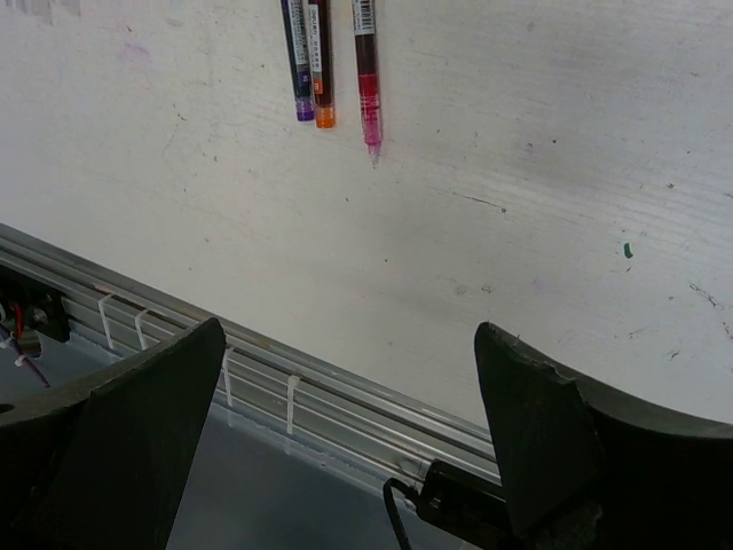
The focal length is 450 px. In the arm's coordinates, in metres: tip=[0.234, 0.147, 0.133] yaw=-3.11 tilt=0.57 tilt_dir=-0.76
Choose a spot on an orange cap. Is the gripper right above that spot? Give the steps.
Orange cap: at (324, 114)
Going straight down, the gripper lands at: (446, 217)
Gap right in the image ≈ -0.068 m
Gap up in the image ≈ 0.051 m
Image right, in the arm's axes = (cos(yaw), sin(yaw)) = (cos(-3.11), sin(-3.11)) = (-1.000, -0.032)
Image up, in the arm's axes = (-sin(yaw), cos(yaw)) = (0.032, -1.000)
Move = gap right * image right + gap up * image up = -0.068 * (-1.000, -0.032) + 0.051 * (0.032, -1.000) = (0.070, -0.049) m
Target = tip + move = (0.234, 0.147) + (0.070, -0.049) = (0.304, 0.098) m
Distance to move = sqrt(0.070^2 + (-0.049)^2) = 0.085 m
Lined up (within 0.02 m)? 0.085 >= 0.02, so no
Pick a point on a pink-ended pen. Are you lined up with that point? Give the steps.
Pink-ended pen: at (364, 23)
Going straight down, the gripper lands at: (446, 217)
Gap right in the image ≈ -0.044 m
Gap up in the image ≈ 0.093 m
Image right, in the arm's axes = (cos(yaw), sin(yaw)) = (cos(-3.11), sin(-3.11)) = (-1.000, -0.032)
Image up, in the arm's axes = (-sin(yaw), cos(yaw)) = (0.032, -1.000)
Move = gap right * image right + gap up * image up = -0.044 * (-1.000, -0.032) + 0.093 * (0.032, -1.000) = (0.047, -0.092) m
Target = tip + move = (0.234, 0.147) + (0.047, -0.092) = (0.281, 0.055) m
Distance to move = sqrt(0.047^2 + (-0.092)^2) = 0.103 m
Lined up (within 0.02 m)? 0.103 >= 0.02, so no
